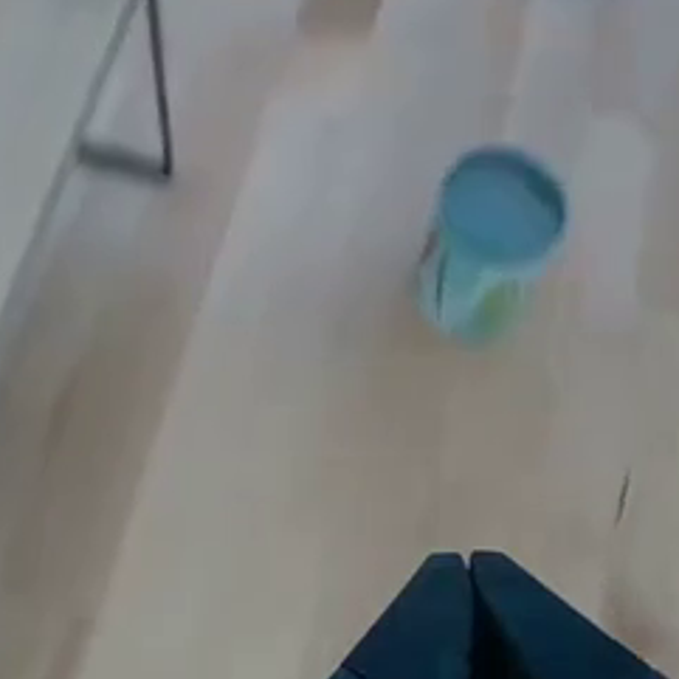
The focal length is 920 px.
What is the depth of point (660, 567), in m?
0.47
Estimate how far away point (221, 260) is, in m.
0.50
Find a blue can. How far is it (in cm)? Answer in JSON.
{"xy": [500, 215], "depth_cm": 43.6}
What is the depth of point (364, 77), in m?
0.56
